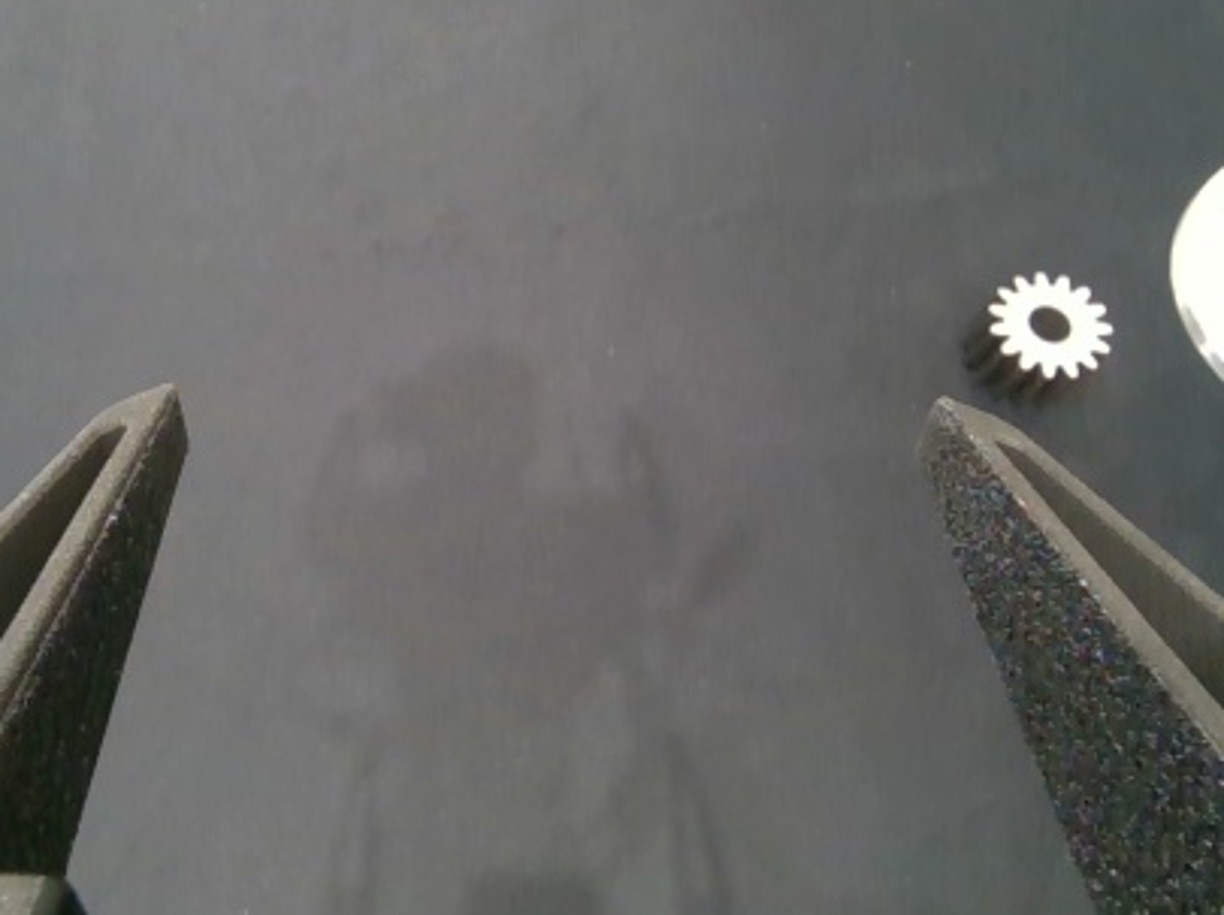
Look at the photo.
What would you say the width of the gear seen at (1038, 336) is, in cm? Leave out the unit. 4
